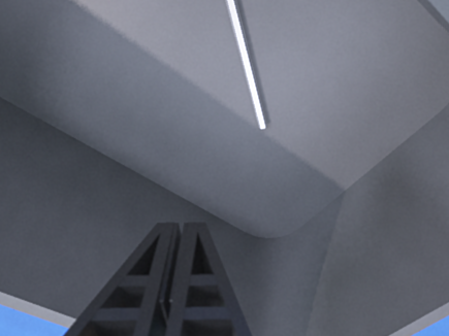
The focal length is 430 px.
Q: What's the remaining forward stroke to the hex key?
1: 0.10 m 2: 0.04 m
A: 1
